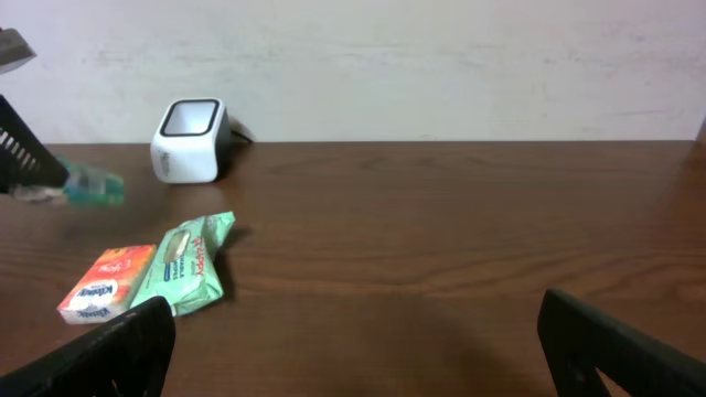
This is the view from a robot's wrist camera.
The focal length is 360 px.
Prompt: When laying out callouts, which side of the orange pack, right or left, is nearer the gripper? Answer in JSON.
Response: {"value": "right"}

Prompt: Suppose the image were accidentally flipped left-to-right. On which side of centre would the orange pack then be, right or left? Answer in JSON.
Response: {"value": "right"}

